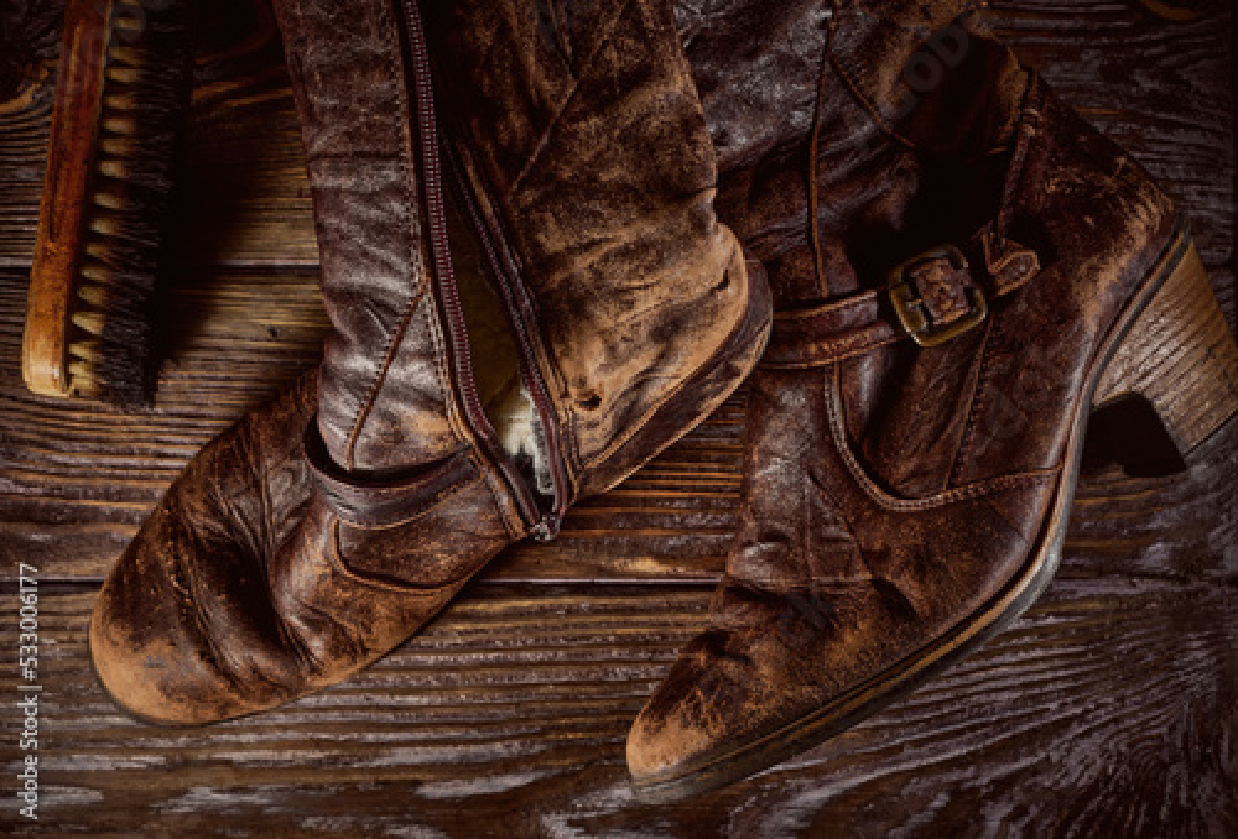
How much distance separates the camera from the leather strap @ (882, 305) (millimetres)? 324mm
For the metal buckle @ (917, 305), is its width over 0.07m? nope
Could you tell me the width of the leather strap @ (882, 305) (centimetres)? 2.2cm
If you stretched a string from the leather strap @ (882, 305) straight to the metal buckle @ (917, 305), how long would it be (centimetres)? 1.4cm
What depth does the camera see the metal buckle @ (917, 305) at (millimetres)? 313mm
